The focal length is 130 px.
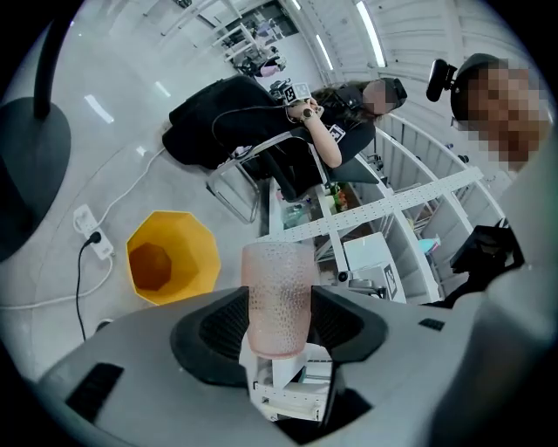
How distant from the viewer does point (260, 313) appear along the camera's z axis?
0.354ft

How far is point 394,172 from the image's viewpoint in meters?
1.121

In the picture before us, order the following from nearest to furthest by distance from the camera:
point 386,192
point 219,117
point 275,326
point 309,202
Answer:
point 275,326
point 219,117
point 386,192
point 309,202

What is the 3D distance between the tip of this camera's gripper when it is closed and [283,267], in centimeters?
1.5

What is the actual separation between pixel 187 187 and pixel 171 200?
0.403 ft

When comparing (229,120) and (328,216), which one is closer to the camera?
(229,120)

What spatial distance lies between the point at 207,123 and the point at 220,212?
488mm

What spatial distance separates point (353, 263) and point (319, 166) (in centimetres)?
55.8

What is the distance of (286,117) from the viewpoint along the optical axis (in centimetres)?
46.1

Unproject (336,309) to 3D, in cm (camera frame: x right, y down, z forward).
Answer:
(3.9, 6.1, 7.8)

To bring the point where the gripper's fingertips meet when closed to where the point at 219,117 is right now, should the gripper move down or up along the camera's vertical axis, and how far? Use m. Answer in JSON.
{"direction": "up", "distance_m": 0.442}

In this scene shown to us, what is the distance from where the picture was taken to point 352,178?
70.0 cm

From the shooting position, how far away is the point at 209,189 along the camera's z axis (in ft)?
2.364

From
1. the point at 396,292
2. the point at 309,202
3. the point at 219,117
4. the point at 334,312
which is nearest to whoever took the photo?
the point at 334,312

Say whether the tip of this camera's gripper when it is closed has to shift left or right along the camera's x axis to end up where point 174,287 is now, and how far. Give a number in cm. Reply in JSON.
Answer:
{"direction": "left", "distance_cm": 35.3}

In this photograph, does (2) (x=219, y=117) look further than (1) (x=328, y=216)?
No

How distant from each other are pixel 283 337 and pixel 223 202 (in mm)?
812

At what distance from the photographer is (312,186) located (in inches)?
29.70

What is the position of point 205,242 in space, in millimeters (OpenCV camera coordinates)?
(-214, 58, 345)

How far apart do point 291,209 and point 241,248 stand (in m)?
0.598

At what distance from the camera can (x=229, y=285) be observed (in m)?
0.644

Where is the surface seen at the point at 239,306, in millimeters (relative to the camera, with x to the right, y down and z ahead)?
(-34, 69, 96)

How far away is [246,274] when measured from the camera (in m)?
0.116

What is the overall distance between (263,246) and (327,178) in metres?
0.646

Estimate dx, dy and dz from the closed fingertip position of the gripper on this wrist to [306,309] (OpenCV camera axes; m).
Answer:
(0.017, 0.030, 0.002)

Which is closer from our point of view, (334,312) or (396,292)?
(334,312)

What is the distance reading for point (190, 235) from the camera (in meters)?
0.343
